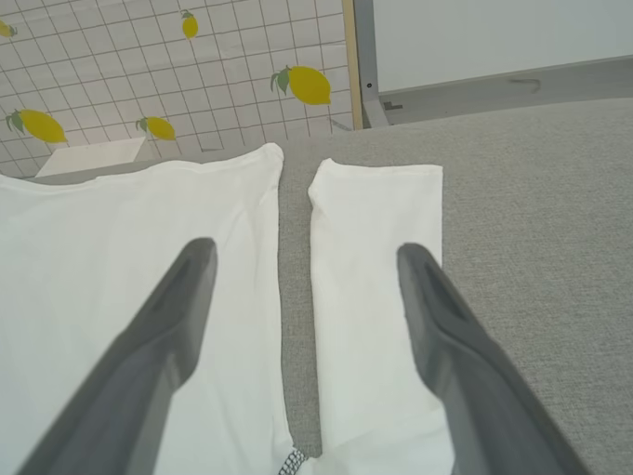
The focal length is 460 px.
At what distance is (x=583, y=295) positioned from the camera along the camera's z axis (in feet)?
0.90

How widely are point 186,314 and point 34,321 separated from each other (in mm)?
286

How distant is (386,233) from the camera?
1.075ft

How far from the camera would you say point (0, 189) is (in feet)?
1.44

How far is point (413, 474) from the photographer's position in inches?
8.33

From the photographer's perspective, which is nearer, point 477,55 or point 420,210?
point 420,210

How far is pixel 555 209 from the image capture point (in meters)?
0.33

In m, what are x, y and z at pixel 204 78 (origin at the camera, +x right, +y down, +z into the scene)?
(-0.226, -0.324, 0.907)

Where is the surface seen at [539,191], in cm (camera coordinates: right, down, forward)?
(16.5, -3.5, 34.8)

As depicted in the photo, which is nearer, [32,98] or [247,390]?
[247,390]

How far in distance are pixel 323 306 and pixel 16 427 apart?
0.625 ft

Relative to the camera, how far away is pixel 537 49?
105.2cm

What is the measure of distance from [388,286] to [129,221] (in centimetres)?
22.7

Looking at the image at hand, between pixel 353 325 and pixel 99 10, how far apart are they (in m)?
0.83

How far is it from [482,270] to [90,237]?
30.2 centimetres

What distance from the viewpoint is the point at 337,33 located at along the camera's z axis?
0.85 metres

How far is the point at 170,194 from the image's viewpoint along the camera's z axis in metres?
0.41

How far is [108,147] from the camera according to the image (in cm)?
98.5

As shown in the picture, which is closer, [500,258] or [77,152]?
[500,258]

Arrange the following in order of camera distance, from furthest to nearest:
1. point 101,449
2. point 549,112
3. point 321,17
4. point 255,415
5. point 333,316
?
point 321,17, point 549,112, point 333,316, point 255,415, point 101,449

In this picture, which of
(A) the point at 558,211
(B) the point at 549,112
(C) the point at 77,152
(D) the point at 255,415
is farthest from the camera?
(C) the point at 77,152

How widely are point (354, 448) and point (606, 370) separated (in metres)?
0.13

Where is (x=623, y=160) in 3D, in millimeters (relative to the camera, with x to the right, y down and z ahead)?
(241, -61, 369)
